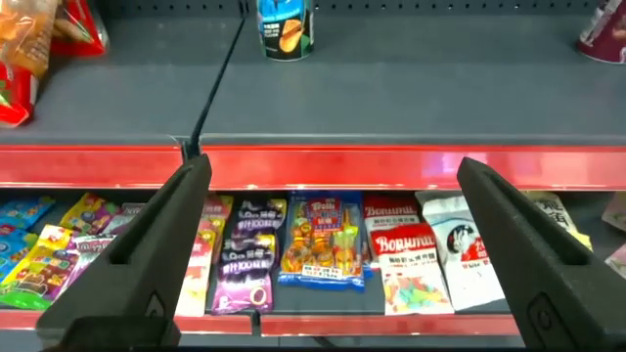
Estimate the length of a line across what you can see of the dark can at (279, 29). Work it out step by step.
True size ≈ 6.0 cm
Edges: (259, 30), (312, 29)
Size in the image = √((312 - 259)² + (30 - 29)²) = 53 px
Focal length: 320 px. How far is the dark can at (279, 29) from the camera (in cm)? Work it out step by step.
Depth = focal length · true size / size in the image = 320 · 6.0 / 53 = 36.2 cm
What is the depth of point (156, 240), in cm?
8.5
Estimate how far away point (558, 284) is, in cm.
7.6
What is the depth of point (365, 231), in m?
0.663
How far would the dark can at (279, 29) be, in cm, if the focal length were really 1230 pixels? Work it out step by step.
Depth = focal length · true size / size in the image = 1230 · 6.0 / 53 = 139.2 cm
